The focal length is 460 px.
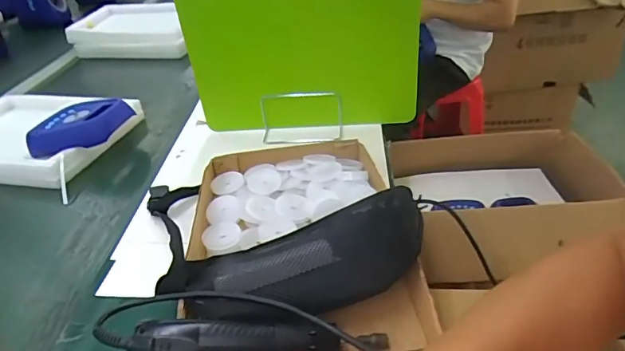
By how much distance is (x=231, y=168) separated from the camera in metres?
0.75

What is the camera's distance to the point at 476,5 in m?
1.32

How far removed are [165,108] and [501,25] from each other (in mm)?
990

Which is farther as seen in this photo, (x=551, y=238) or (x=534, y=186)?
(x=534, y=186)

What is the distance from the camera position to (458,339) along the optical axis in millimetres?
334

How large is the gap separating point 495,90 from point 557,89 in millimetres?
287

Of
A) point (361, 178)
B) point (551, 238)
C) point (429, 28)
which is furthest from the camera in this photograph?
point (429, 28)

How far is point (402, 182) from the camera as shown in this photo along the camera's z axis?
4.941 ft

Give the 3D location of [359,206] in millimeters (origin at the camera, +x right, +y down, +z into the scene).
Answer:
(60, 39, 586)

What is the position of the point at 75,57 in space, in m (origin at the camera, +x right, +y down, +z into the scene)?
(-0.706, -0.350, 1.380)

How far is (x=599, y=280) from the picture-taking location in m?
0.38

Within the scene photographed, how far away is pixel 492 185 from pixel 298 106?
2.895ft

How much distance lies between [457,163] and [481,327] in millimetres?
1198

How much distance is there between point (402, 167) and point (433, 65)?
13.16 inches

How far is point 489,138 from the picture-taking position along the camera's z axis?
4.656 ft

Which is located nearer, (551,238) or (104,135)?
(104,135)

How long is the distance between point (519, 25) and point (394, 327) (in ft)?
4.62

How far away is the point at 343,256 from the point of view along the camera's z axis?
0.53 meters

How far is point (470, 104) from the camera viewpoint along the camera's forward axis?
5.259 feet

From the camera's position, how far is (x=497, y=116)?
6.178 ft

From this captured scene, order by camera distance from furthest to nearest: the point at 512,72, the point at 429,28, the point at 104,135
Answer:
1. the point at 512,72
2. the point at 429,28
3. the point at 104,135

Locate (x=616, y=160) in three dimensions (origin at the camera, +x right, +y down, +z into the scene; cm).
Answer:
(137.2, -6.7, 209.3)

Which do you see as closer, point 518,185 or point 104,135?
point 104,135
